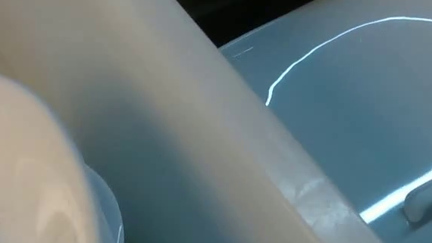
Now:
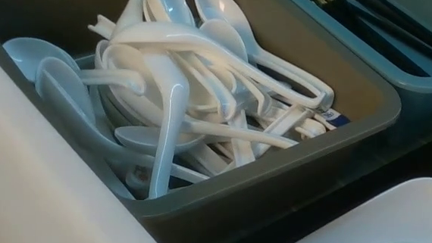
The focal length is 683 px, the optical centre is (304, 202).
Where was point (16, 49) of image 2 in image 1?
out of view
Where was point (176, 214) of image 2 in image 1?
out of view
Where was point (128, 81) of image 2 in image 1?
out of view
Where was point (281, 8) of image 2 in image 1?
out of view
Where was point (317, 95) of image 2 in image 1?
out of view
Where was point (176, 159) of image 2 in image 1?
out of view
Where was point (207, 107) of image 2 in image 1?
out of view
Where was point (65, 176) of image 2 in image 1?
out of view
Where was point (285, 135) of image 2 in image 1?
out of view
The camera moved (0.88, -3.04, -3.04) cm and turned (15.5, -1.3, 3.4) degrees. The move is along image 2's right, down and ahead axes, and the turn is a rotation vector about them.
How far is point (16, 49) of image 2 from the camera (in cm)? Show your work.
Same point in image 1: out of view, so can't triangulate
Depth by eye ~ 52.2 cm
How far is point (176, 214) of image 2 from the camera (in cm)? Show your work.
Same point in image 1: out of view, so can't triangulate
Depth by eye ~ 38.7 cm
